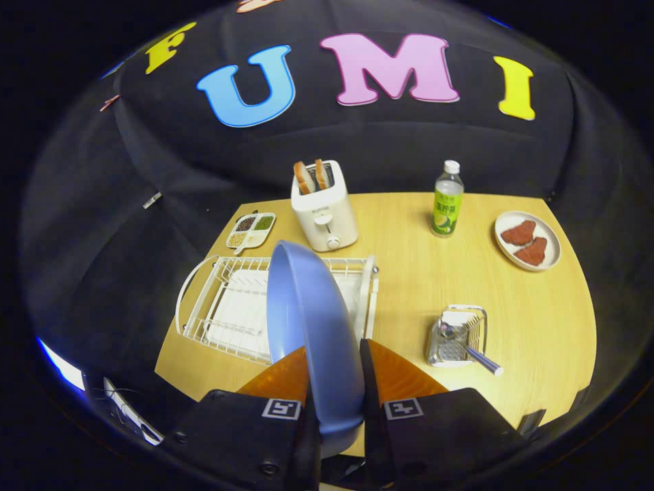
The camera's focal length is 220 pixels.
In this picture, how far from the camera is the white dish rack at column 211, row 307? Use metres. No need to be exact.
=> approximately 0.50 m
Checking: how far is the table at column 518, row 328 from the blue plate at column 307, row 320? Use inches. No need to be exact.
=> approximately 17 in
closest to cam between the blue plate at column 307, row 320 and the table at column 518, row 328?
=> the blue plate
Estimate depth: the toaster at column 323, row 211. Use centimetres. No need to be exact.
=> approximately 45 cm
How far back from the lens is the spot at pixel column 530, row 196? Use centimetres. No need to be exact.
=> approximately 59 cm
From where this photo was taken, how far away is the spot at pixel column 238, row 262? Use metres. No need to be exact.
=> approximately 0.58 m
